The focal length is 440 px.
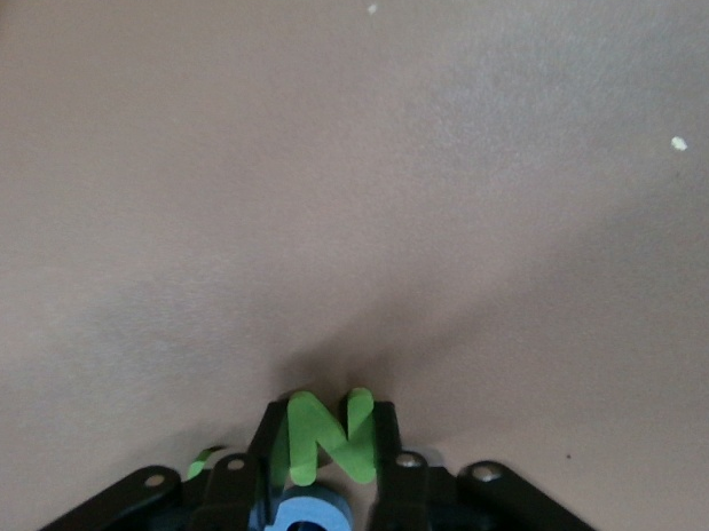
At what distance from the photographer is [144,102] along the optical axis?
0.500 feet

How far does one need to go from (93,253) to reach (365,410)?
0.11 meters

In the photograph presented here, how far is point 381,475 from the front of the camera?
11.2 cm

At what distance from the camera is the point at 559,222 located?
0.14m

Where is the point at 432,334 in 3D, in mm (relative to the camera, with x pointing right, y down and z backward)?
(27, 24, -152)

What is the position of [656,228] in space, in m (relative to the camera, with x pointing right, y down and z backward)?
(0.099, -0.012, -0.143)

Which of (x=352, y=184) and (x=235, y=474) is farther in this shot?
(x=352, y=184)

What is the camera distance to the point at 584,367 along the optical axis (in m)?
0.15

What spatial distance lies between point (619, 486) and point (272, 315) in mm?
135

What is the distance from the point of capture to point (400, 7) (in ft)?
0.47

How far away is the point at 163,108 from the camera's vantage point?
15.2cm

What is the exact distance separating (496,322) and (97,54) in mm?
165

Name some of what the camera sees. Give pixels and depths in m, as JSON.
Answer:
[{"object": "blue letter", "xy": [312, 516], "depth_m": 0.153}, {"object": "brown table", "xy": [357, 171], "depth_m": 0.149}]

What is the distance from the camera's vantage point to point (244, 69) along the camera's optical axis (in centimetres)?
14.9

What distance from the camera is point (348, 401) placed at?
0.491 ft

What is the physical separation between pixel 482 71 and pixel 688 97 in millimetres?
66

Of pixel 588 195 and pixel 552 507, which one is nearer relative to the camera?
pixel 552 507

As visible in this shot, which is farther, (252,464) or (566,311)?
(566,311)
